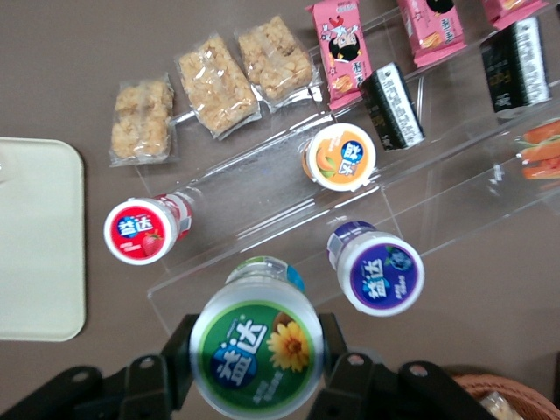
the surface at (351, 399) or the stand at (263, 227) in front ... surface at (351, 399)
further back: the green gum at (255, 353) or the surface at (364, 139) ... surface at (364, 139)
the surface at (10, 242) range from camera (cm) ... 43.9
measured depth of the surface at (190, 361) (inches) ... 5.0
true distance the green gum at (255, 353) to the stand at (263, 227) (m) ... 0.316
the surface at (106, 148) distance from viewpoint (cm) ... 43.2
